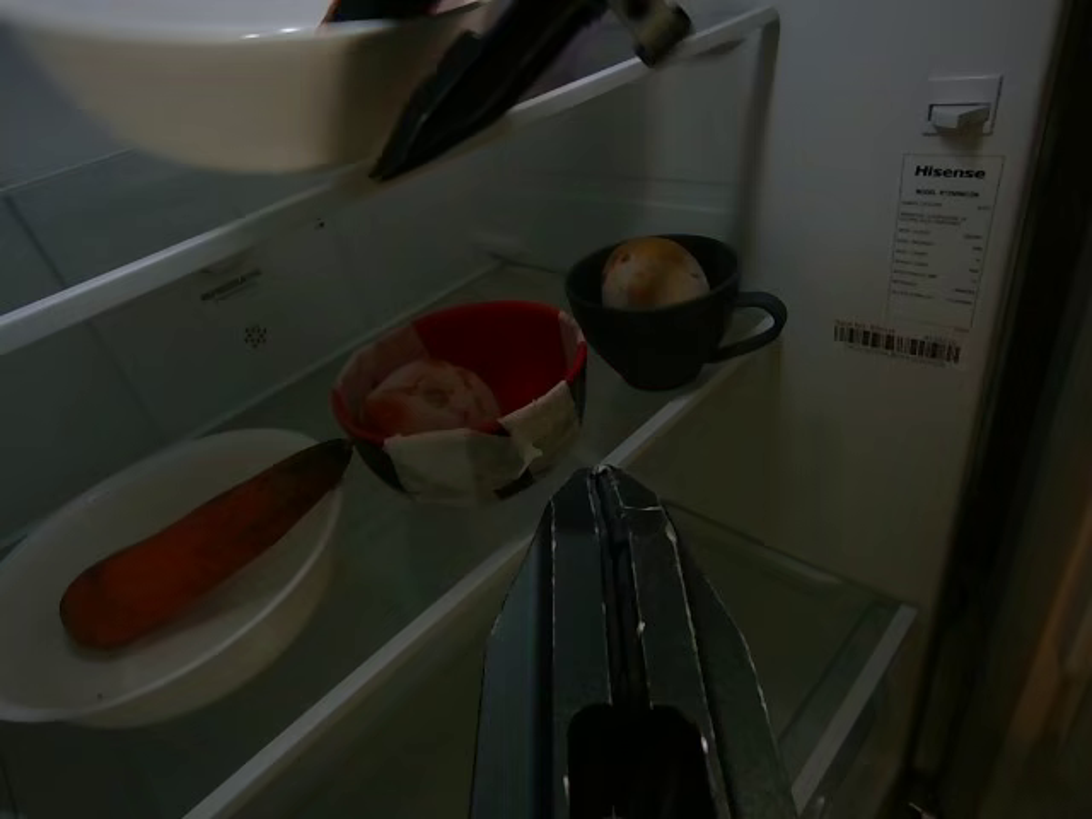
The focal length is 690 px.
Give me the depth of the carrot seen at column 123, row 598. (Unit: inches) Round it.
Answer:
Around 11 inches.
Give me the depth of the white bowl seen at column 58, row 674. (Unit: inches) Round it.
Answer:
Around 10 inches.
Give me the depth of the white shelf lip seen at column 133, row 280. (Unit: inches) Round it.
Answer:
Around 7 inches.
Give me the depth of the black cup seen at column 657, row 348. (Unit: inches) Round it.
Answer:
Around 14 inches.
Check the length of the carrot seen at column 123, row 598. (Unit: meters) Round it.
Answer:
Around 0.13 meters.
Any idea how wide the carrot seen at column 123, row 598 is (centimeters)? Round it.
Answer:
Around 3 centimeters.
